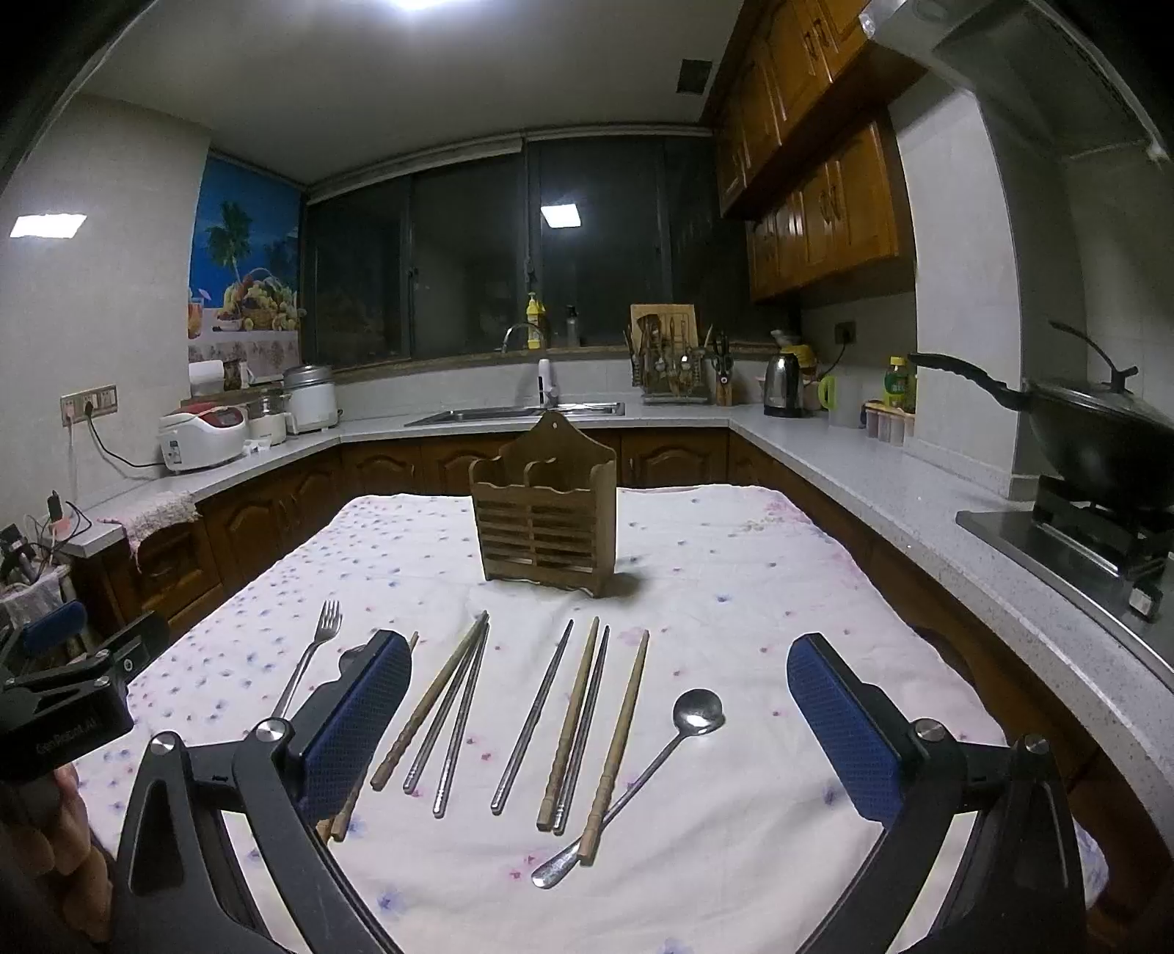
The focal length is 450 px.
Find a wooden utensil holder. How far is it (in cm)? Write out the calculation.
Pixel: (547, 514)
Edge pixels: (470, 496), (616, 498)
Apparent span = √((616 - 470)² + (498 - 496)²) = 146 px
True span ≈ 16.1 cm
Depth = focal length · true span / apparent span = 450 · 16.1 / 146 = 49.6 cm
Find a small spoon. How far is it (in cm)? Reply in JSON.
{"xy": [698, 716], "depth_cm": 28.3}
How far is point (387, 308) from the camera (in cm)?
206.0
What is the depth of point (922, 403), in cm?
80.7
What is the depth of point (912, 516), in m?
0.50
